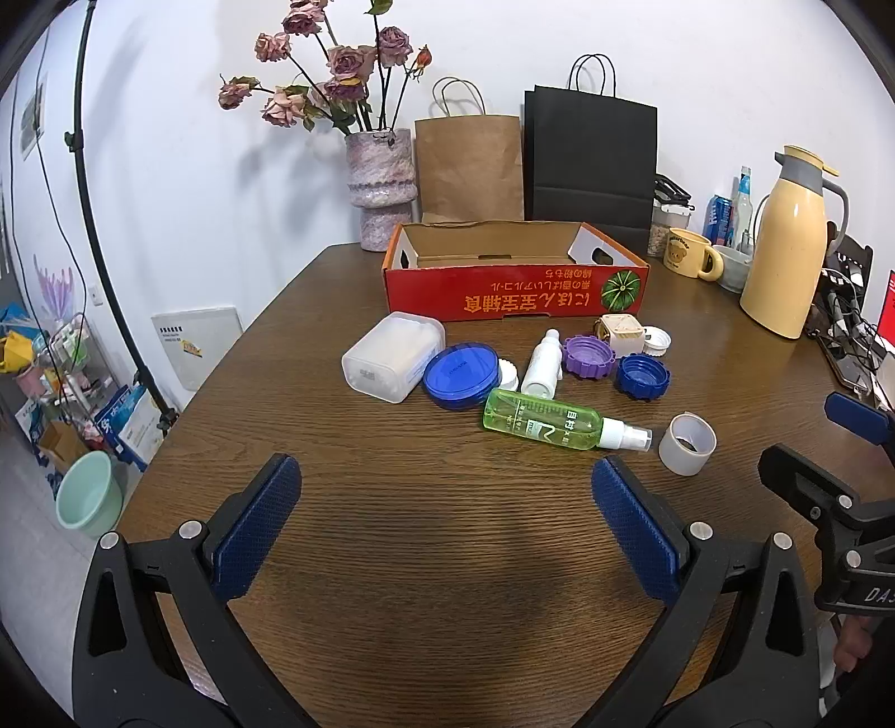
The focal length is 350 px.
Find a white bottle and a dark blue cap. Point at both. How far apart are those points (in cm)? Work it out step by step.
White bottle: at (545, 367), depth ≈ 28.0 cm
Dark blue cap: at (458, 380), depth ≈ 27.8 cm
Difference in the image plane ≈ 7.4 cm
Depth difference = 28.0 - 27.8 = 0.2 cm
Distance = √(difference in the image plane² + depth difference²) = √(7.4² + 0.2²) = 7.4 cm
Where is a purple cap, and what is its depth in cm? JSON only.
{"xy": [588, 357], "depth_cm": 31.1}
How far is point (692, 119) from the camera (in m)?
0.498
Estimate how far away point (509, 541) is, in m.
0.184
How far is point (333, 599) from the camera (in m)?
0.153
